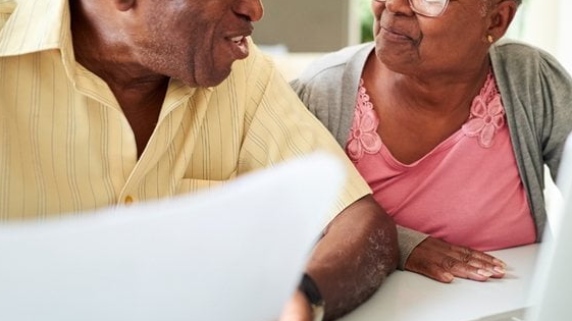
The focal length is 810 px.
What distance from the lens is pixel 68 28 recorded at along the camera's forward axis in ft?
3.59

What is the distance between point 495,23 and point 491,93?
14 centimetres

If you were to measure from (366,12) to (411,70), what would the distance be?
658 centimetres

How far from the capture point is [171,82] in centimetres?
120

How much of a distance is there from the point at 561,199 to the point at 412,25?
103 cm

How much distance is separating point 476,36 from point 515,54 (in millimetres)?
129

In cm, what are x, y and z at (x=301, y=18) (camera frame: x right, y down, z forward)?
(14, -125, 714)

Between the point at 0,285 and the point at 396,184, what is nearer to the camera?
the point at 0,285

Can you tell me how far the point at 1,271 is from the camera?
516mm

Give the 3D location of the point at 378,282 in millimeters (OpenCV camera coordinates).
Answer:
(123, 160, 1072)

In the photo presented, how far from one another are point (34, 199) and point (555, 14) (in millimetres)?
4029

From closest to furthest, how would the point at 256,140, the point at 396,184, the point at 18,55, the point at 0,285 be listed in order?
the point at 0,285
the point at 18,55
the point at 256,140
the point at 396,184

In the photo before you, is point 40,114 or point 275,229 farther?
point 40,114

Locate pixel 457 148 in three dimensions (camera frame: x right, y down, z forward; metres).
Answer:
(0.33, -0.02, 1.52)

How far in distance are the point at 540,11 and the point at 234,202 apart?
4399 millimetres

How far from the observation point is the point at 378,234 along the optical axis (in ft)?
3.67

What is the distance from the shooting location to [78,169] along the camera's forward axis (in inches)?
44.1

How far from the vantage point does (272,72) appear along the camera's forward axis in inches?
53.4

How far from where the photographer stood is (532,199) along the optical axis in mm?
1510

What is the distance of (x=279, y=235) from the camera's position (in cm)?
57

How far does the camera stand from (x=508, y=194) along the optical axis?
4.96 feet

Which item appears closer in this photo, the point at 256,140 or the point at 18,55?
the point at 18,55

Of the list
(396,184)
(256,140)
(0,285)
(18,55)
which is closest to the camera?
(0,285)
